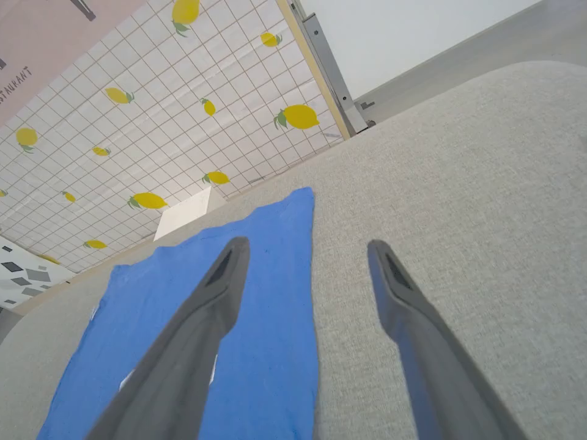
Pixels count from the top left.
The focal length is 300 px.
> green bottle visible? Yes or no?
No
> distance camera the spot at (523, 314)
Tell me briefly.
Roughly 19.5 centimeters.
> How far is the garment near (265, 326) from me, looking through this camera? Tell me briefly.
27.4 centimeters, roughly.
